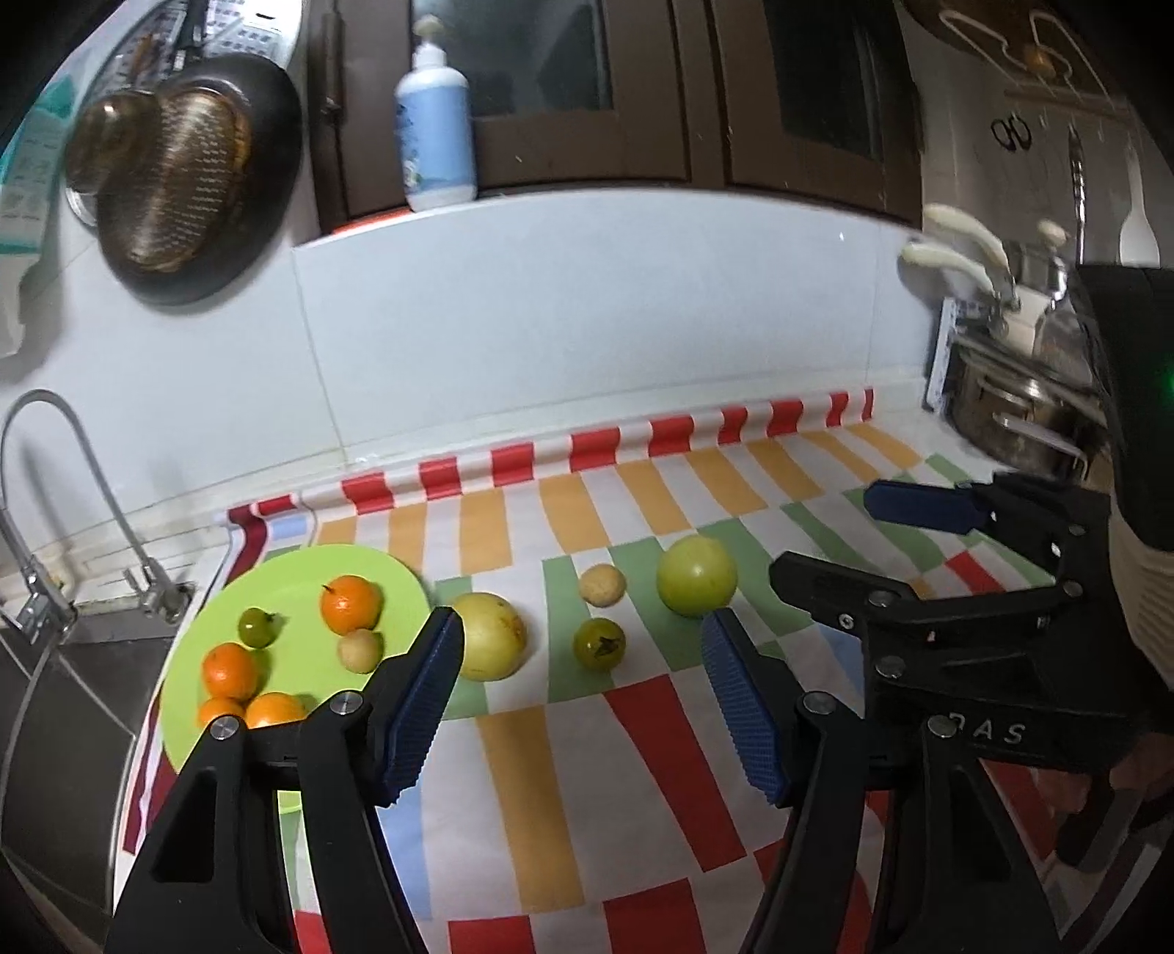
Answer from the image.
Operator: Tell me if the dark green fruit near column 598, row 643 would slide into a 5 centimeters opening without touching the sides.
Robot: Yep
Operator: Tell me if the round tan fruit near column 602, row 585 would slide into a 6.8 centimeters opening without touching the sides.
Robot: Yep
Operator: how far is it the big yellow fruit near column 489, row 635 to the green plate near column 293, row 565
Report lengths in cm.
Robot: ~20.4 centimeters
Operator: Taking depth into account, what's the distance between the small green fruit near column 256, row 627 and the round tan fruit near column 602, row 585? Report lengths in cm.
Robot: ~24.2 centimeters
